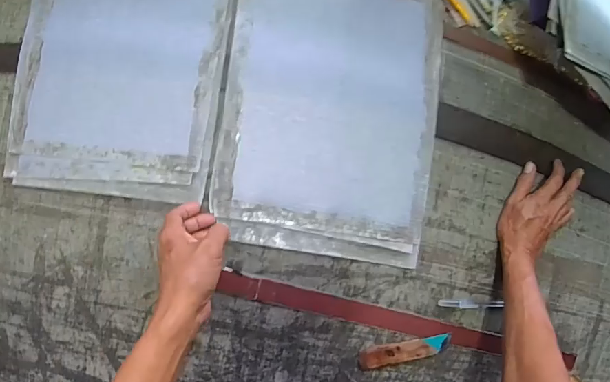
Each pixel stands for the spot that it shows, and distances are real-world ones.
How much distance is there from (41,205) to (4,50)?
0.769 ft

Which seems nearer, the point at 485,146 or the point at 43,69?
the point at 43,69

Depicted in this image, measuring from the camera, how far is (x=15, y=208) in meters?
0.452

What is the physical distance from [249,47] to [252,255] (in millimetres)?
250

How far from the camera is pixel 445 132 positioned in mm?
523

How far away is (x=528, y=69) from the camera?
0.547m

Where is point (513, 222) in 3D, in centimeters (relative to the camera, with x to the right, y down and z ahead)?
(27.4, 2.9, 50.2)

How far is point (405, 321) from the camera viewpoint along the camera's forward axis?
514 millimetres

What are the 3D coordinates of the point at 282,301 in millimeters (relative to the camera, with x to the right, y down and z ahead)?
(-25, 132, 497)

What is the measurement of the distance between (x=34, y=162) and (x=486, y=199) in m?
0.586

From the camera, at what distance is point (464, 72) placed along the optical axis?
530mm

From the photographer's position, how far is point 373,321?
1.671ft

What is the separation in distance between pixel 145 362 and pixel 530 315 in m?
0.403

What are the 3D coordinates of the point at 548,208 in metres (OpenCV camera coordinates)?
(0.322, 0.007, 0.489)

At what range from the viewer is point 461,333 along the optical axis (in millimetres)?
523

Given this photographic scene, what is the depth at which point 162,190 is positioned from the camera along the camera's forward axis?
1.569 ft

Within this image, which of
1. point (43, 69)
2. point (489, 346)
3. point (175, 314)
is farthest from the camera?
point (489, 346)

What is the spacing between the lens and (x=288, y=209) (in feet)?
1.621

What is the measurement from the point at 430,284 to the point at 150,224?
35.6cm

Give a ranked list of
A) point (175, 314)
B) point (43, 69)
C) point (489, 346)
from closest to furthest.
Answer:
point (175, 314), point (43, 69), point (489, 346)

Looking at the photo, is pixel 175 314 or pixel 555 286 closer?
pixel 175 314

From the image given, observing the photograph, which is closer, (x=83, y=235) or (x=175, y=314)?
(x=175, y=314)

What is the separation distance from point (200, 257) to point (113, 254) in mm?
168
